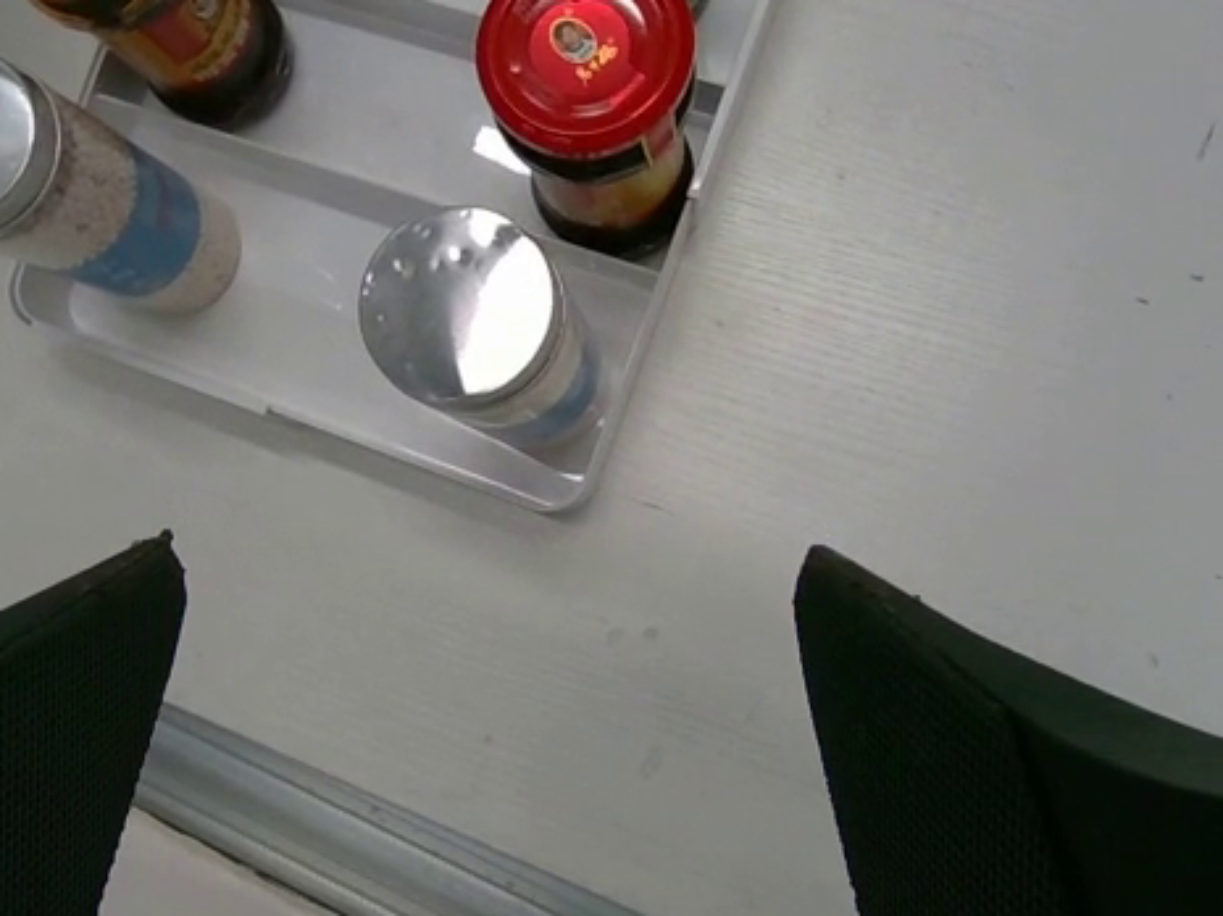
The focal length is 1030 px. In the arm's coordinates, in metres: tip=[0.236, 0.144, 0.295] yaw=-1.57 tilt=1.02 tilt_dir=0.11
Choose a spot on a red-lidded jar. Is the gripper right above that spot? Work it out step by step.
Red-lidded jar: at (590, 35)
Where the gripper would land: (639, 572)
Offset right in the picture ≈ -0.002 m
Offset up in the picture ≈ 0.157 m
Picture right, in the arm's axes = (cos(yaw), sin(yaw)) = (cos(-1.57), sin(-1.57)) = (0.001, -1.000)
Picture up, in the arm's axes = (-sin(yaw), cos(yaw)) = (1.000, 0.001)
Move = offset right × picture right + offset up × picture up = -0.002 × (0.001, -1.000) + 0.157 × (1.000, 0.001) = (0.157, 0.002) m
Target = tip + move = (0.236, 0.144) + (0.157, 0.002) = (0.393, 0.146) m
Length of the move = √(0.157² + 0.002²) = 0.157 m
Lined up (within 0.02 m)? 0.157 ≥ 0.02, so no
